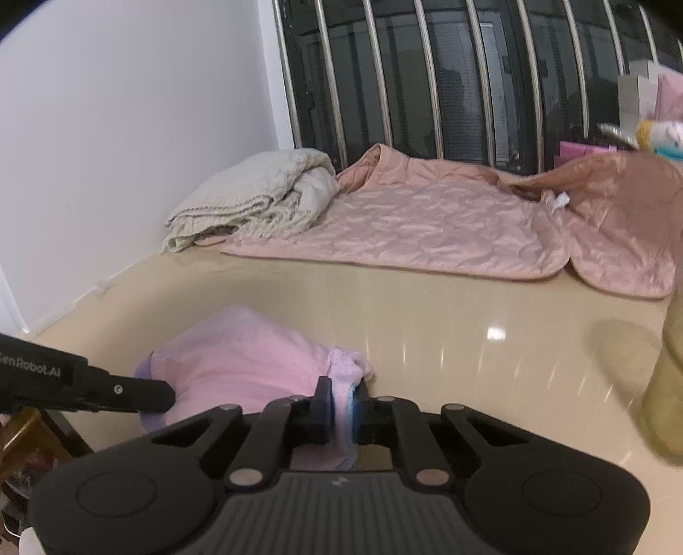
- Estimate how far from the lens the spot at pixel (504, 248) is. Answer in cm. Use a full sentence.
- The distance between the lens and the spot at pixel (504, 248) is 32.9 cm.
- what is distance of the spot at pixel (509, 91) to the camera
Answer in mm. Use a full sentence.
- Seen from the camera, the spot at pixel (509, 91) lies at a depth of 609 mm.
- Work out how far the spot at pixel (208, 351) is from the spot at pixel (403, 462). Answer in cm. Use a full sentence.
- The straight-line distance between the spot at pixel (208, 351) and the spot at pixel (403, 462) is 14.7 cm.
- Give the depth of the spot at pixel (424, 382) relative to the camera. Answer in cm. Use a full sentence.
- The camera is separated from the spot at pixel (424, 382) by 18.5 cm.
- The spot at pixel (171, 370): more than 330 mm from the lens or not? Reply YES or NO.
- NO
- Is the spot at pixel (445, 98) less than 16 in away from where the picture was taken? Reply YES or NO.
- NO
